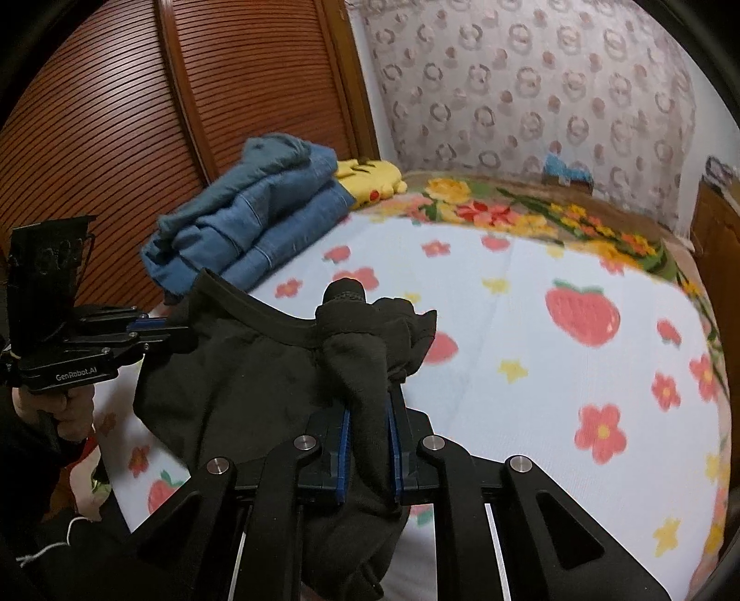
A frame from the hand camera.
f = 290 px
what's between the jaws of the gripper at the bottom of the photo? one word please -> clothing
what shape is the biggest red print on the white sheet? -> it's shaped like a strawberry.
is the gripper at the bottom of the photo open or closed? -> it's mostly closed, with its jaws pinched together.
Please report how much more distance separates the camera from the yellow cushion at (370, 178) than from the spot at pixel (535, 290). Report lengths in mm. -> 767 mm
